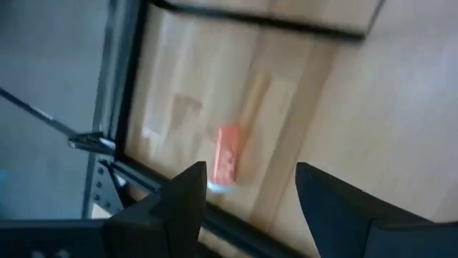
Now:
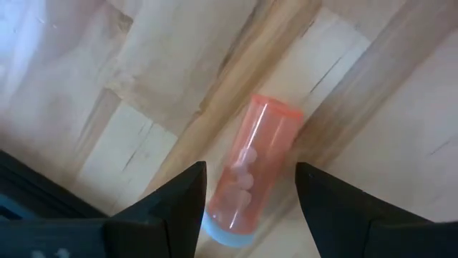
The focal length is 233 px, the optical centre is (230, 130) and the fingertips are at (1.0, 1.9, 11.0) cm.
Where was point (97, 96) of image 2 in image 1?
[192, 137]
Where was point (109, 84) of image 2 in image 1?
[196, 130]
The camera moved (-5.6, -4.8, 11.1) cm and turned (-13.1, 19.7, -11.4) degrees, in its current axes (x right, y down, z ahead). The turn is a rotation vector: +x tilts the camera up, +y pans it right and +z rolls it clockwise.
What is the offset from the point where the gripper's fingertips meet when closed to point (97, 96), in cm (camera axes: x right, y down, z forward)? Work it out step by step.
Same point in image 1: (192, 137)
Lens distortion: small
With the camera's turn undone = (192, 137) rotated by (13.1, -19.7, 11.4) degrees = (104, 62)
Disparity in y = 62 - 96 = -34 px
Pixels from centre = 62 - 130 = -68 px
Depth = (focal length × move down - pixels from centre × move ahead) / disparity = (233 × (-4.8) - (-68) × 11.1) / (-34) = (-1118.4 - (-754.8)) / (-34) = -363.6 / (-34) = 10.7 cm
Right of the camera = (x - centre x) × depth / focal length = (97 - 230) × 10.7 / 233 = -6.1 cm
Down from the camera = (y - centre y) × depth / focal length = (96 - 130) × 10.7 / 233 = -1.6 cm
From the fingertips = (right, down, depth) - fingertips = (-6.1, -1.6, 10.7) - (1.0, 1.9, 11.0) = (-7.1, -3.5, -0.3) cm
Would the fingertips close on that exact spot? no
